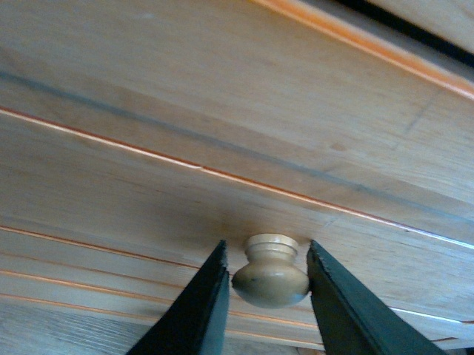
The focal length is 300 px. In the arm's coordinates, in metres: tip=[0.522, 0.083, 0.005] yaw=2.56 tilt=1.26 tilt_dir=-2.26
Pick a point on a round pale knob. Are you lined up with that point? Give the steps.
Round pale knob: at (272, 279)
Where the gripper would land if it went straight down: (260, 247)
Offset right in the picture ≈ 0.000 m
Offset up in the picture ≈ -0.016 m
Picture right, in the arm's axes = (cos(yaw), sin(yaw)) = (cos(2.56), sin(2.56)) = (-0.836, 0.549)
Picture up, in the arm's axes = (-sin(yaw), cos(yaw)) = (-0.549, -0.836)
Move = offset right * picture right + offset up * picture up = 0.000 * (-0.836, 0.549) + (-0.016) * (-0.549, -0.836) = (0.009, 0.013) m
Target = tip + move = (0.522, 0.083) + (0.009, 0.013) = (0.531, 0.096) m
Distance to move = sqrt(0.009^2 + 0.013^2) = 0.016 m
Lined up (within 0.02 m)? 0.016 < 0.02, so yes
